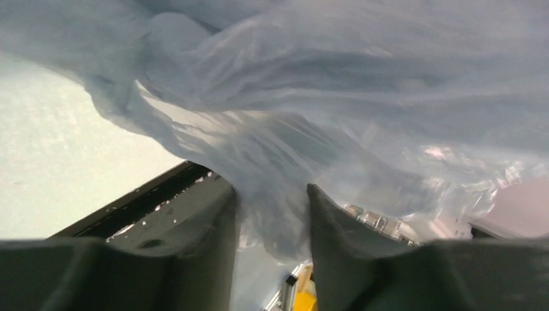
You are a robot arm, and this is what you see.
In camera coordinates, the spot at pixel (239, 111) has a depth of 137 millimetres.
Measured from the camera, the spot at pixel (313, 26) is 128 millimetres away.
The z-distance from the camera to the spot at pixel (162, 209) is 270 millimetres.
From where the picture was taken, the spot at pixel (187, 68) is about 138 millimetres away.
Ranking the spot at pixel (252, 97) and the spot at pixel (40, 126) by depth, the farther comes out as the spot at pixel (40, 126).
